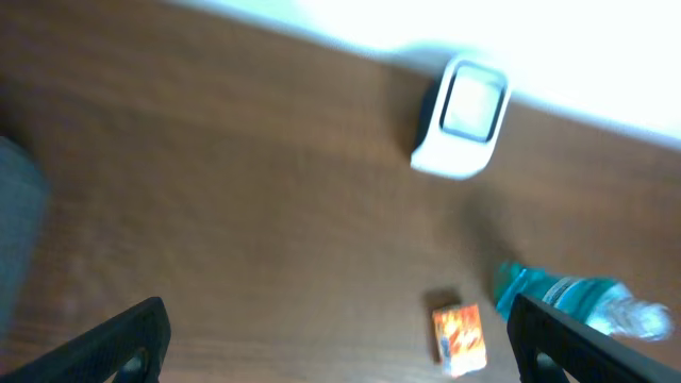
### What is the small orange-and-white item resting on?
The brown wooden surface

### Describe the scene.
A brown wood-grain surface holds a white device with a pale square face, a teal and clear bottle-like item, and a small orange-and-white item. Two dark gripper fingers show at the bottom, and part of a blue-grey object is at the left edge. The area beyond the surface at the top is bright white.

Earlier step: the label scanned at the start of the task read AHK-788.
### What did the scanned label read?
The scanned label read AHK-788.

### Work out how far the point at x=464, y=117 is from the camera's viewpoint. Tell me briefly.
Roughly 42.1 cm from the viewpoint.

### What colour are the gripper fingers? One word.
Black

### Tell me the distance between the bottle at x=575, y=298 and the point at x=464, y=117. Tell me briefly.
Approximately 23.3 cm.

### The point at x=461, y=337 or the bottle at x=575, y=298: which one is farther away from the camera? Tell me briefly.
Farther: the point at x=461, y=337

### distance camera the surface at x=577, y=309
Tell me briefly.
35.5 cm, roughly.

